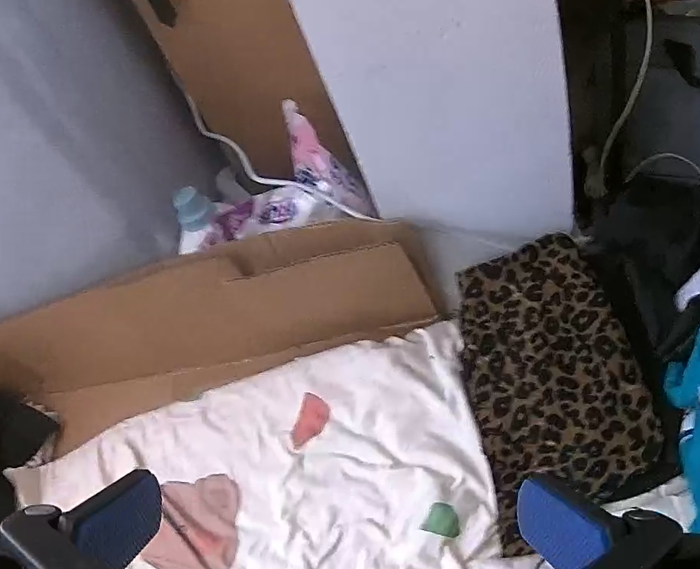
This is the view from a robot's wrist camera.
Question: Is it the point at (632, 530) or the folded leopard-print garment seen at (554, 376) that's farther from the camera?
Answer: The folded leopard-print garment seen at (554, 376).

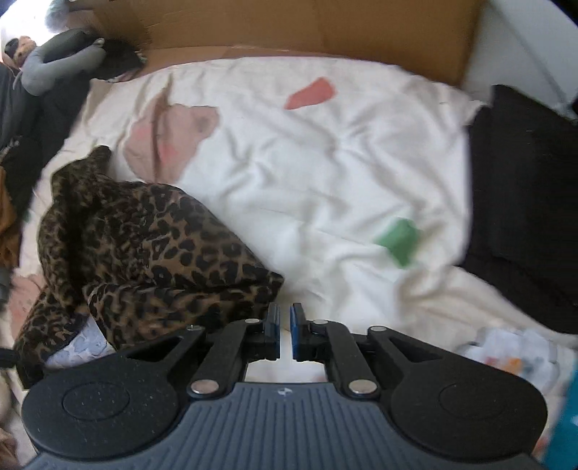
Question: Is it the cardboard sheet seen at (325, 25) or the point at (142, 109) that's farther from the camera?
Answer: The point at (142, 109).

